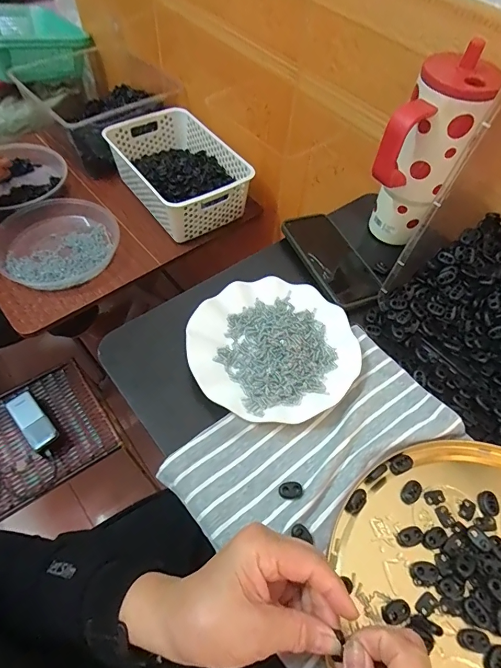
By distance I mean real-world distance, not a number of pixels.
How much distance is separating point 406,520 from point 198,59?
131.5 centimetres

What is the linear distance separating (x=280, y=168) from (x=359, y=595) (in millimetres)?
775

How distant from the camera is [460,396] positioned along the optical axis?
0.44m

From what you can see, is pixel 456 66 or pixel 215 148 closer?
pixel 456 66

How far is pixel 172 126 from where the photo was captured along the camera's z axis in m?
0.97

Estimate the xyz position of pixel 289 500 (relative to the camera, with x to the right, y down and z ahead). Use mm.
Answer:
(36, 155, 373)

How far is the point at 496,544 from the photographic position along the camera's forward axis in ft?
1.16

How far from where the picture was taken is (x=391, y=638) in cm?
23.9

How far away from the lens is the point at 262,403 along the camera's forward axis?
0.41 m

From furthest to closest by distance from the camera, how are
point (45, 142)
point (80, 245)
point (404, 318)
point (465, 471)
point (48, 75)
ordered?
point (48, 75), point (45, 142), point (80, 245), point (404, 318), point (465, 471)

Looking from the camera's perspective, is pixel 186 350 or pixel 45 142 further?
pixel 45 142

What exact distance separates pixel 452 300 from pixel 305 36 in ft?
1.51

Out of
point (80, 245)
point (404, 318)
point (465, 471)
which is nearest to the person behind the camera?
point (465, 471)

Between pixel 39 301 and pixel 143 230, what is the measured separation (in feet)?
0.86

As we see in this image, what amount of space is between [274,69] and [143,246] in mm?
412

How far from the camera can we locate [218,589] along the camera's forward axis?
0.25m

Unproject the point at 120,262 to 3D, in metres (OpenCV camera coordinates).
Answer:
(-0.264, -0.145, 0.813)

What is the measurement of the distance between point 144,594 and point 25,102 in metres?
1.44

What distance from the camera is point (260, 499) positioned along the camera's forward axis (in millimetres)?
373

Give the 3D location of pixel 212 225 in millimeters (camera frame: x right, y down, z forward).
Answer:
(-83, -234, 866)

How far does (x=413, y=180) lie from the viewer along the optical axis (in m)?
0.49

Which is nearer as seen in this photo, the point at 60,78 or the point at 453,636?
the point at 453,636

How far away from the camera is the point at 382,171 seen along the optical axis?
46.6cm
